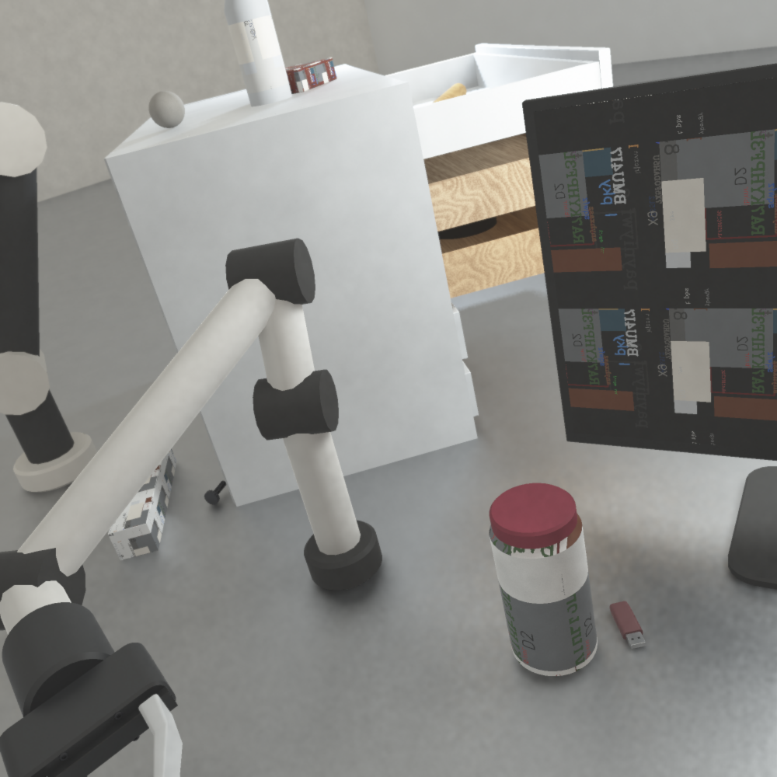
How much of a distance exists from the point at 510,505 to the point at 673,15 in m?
3.469

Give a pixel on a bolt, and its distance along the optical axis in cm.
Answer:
(214, 494), 94.3 cm

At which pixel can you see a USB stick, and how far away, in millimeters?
(627, 624), 632 millimeters

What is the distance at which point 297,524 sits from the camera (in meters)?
0.877

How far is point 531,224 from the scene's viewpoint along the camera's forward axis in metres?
1.063

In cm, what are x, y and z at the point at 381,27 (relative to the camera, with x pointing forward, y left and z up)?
(473.4, 4.6, 222.9)

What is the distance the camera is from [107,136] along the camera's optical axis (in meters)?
3.948

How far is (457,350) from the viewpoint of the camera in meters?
0.901

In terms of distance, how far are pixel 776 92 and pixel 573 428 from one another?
343 mm

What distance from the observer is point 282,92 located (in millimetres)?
906

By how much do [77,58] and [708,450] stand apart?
155.71 inches

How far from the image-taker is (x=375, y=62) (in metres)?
4.893

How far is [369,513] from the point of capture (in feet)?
2.834

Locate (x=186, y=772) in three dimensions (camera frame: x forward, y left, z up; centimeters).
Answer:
(60.8, 16.1, -30.5)

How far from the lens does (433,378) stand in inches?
35.86

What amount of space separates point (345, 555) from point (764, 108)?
0.519 m

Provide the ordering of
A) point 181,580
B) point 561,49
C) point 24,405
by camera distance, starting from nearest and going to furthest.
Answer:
point 181,580 → point 561,49 → point 24,405

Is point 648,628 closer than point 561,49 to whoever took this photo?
Yes

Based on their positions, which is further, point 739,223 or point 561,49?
point 561,49
